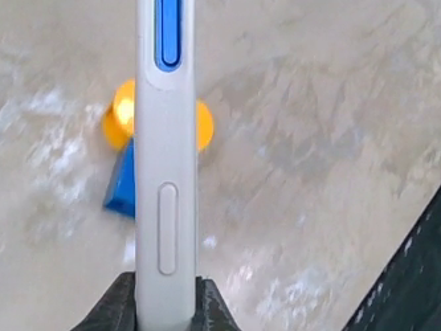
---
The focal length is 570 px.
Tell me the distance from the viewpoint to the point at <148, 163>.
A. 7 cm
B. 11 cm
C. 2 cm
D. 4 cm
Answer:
B
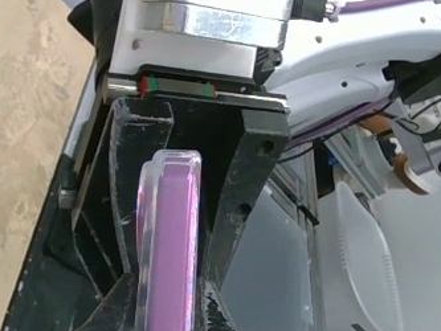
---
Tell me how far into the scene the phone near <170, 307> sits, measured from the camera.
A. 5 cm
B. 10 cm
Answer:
B
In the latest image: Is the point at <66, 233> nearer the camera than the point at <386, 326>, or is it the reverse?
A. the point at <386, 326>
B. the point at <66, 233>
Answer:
B
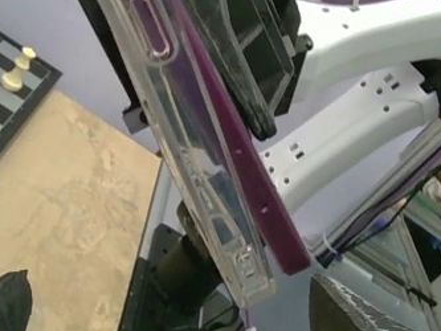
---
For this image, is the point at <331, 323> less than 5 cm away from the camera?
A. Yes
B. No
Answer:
B
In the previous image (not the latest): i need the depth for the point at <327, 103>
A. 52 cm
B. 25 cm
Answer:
A
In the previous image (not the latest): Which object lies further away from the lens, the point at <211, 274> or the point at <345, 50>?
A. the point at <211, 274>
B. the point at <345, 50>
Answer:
B
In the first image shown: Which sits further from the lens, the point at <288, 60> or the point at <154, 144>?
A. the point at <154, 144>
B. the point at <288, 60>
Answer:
B
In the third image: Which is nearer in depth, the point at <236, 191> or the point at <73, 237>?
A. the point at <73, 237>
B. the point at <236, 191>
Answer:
B
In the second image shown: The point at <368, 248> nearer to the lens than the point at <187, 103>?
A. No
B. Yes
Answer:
A
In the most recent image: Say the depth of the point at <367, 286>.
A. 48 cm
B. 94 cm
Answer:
B
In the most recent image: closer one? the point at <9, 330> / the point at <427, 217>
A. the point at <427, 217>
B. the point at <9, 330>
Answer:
B
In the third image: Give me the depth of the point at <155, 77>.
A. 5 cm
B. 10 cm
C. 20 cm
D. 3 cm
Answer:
B
